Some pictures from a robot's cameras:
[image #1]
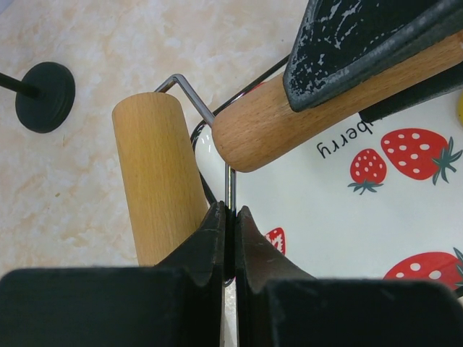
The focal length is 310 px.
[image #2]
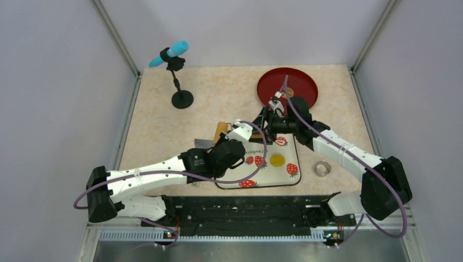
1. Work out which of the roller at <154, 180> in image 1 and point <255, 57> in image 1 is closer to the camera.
The nearer to the camera, of the roller at <154, 180> in image 1 and point <255, 57> in image 1, is the roller at <154, 180> in image 1.
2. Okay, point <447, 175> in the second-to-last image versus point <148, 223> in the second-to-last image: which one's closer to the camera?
Of the two, point <447, 175> in the second-to-last image and point <148, 223> in the second-to-last image, the one nearest the camera is point <148, 223> in the second-to-last image.
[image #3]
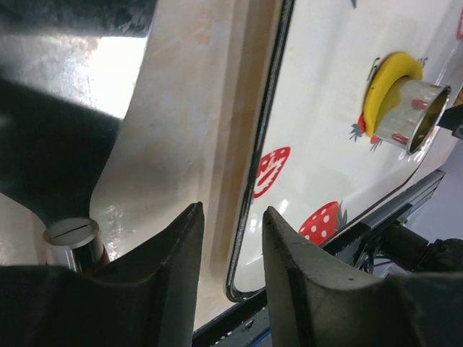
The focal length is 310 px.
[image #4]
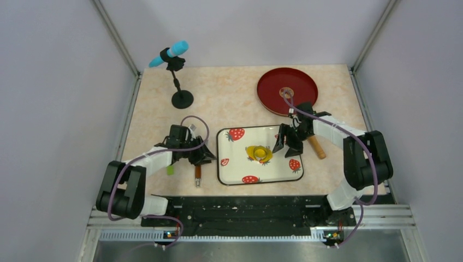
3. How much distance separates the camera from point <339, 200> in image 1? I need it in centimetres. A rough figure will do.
The camera depth at point <339, 200> in image 1 is 30 cm.
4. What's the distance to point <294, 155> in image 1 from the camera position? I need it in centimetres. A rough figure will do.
Point <294, 155> in image 1 is at a depth of 33 cm.
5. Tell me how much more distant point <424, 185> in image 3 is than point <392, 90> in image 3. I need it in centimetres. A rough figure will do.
Point <424, 185> in image 3 is more remote from the camera than point <392, 90> in image 3 by 39 cm.
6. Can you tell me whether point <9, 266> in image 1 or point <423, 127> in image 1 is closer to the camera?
Comparing point <9, 266> in image 1 and point <423, 127> in image 1, the smaller distance from the camera belongs to point <423, 127> in image 1.
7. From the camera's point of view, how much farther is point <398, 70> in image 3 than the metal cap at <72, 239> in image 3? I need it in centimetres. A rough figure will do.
From the camera, point <398, 70> in image 3 is more distant than the metal cap at <72, 239> in image 3 by 13 cm.
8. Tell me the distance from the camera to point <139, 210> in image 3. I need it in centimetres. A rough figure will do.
In camera coordinates, point <139, 210> in image 3 has a depth of 14 cm.
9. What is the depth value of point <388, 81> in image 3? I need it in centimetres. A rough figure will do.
From where the picture was taken, point <388, 81> in image 3 is about 24 cm away.
